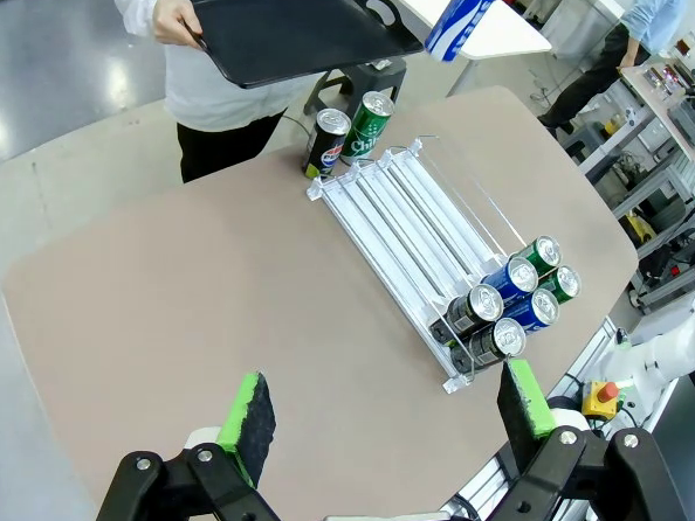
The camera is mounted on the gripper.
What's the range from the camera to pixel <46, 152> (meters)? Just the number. 1.482
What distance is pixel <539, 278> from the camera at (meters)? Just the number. 0.606
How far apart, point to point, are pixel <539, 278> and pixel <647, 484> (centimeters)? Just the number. 57.4
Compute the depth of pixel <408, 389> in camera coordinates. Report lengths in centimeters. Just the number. 57.6
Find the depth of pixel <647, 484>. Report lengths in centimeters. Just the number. 7.7
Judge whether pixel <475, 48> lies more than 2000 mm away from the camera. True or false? false
